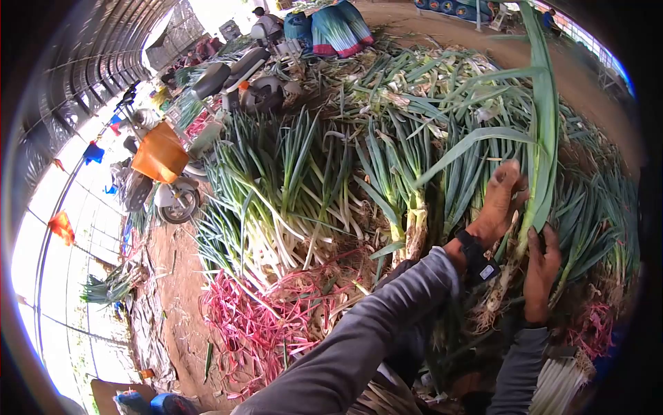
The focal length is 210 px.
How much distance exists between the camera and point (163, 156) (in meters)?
0.795

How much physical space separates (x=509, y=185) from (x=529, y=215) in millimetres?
69

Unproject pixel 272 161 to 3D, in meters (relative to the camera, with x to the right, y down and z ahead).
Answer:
(-0.262, -0.240, 0.923)

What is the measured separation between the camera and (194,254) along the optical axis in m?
1.234

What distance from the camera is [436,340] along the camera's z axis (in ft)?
1.950

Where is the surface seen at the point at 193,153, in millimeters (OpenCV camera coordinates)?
(-892, -395, 1144)

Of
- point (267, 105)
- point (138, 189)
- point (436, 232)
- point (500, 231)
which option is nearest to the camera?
point (500, 231)

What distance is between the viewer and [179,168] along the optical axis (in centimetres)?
90.1

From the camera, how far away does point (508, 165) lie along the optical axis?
28.8 cm

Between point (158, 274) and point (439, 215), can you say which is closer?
point (439, 215)

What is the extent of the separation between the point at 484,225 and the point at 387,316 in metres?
0.223

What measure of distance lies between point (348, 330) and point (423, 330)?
18.3 cm

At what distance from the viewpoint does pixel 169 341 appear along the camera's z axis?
1005 millimetres

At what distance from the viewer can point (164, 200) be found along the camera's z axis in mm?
1109

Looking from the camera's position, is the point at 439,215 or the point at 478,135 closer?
the point at 478,135

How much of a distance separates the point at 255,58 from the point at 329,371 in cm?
152.0

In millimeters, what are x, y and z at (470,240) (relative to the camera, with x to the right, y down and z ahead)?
(231, 44, 293)

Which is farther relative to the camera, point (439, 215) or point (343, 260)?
point (343, 260)

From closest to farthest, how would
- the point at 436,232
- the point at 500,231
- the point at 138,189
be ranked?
the point at 500,231 → the point at 436,232 → the point at 138,189

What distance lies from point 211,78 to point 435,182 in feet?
4.326

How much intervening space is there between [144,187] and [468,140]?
1461 millimetres

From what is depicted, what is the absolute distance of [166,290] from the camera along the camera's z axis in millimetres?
1208

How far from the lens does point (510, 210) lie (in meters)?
0.283
